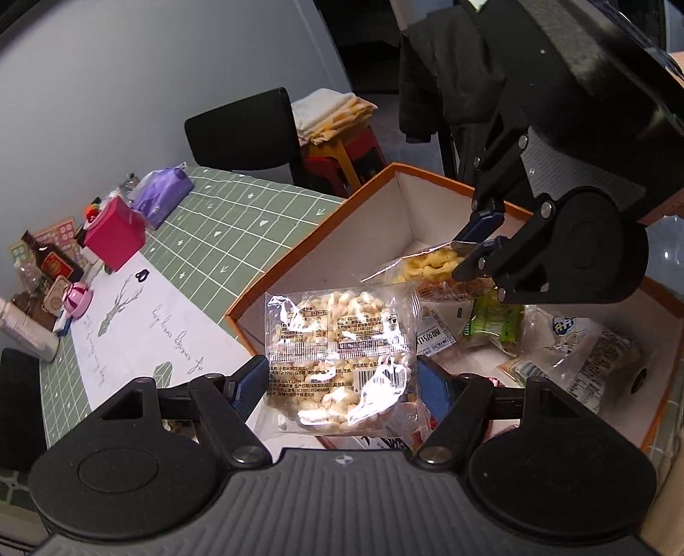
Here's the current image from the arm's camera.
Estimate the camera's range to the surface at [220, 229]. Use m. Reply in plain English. Looks like 0.528 m.
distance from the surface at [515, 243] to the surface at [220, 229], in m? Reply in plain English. That's roughly 0.504 m.
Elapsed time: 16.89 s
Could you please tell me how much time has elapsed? The elapsed time is 16.89 seconds.
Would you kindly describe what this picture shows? A black gripper holds a clear packet of pale, puffy snacks over an open box of other packaged items, while another black gripper reaches into the box from the right.
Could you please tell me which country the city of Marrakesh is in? Morocco
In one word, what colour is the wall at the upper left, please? Grey
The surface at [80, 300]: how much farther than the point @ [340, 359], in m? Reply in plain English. Looks like 0.433 m.
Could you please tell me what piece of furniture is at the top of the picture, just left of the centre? A black chair
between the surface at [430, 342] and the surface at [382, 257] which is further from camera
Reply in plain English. I think the surface at [382, 257].
